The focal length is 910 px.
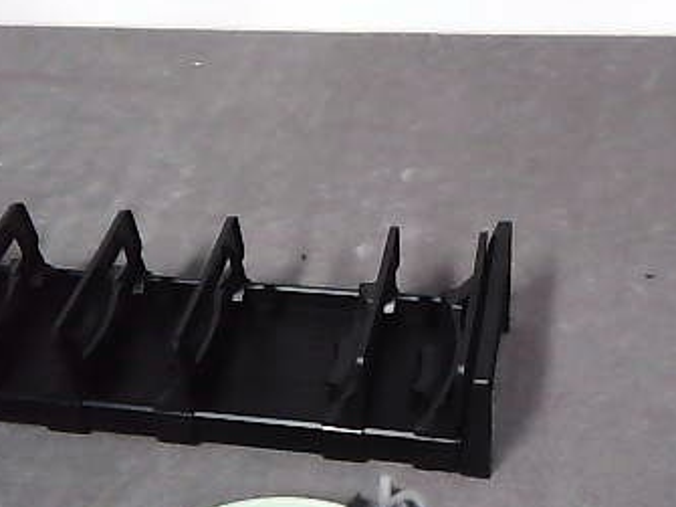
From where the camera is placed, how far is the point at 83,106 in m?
0.78

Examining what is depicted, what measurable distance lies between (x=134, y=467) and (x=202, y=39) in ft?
1.50

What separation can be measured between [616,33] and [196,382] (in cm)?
48.5

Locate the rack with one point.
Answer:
(162,334)

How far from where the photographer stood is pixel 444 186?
65.5 cm

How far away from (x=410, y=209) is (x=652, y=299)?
7.07 inches

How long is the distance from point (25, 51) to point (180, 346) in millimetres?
491

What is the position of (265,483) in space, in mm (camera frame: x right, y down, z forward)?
(-40, 125, 487)

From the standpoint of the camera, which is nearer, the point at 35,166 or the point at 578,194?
the point at 578,194

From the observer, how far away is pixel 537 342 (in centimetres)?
53.7

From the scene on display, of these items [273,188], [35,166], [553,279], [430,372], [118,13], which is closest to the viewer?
[430,372]

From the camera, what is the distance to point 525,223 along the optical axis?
0.62 meters

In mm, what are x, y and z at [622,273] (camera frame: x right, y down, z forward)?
(181, 13, 570)

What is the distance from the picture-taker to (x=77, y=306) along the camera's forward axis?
1.668ft

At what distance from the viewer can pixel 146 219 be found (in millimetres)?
666

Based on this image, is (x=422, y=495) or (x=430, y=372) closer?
(x=422, y=495)

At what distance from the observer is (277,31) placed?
2.765 feet

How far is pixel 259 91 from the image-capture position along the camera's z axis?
0.77 meters
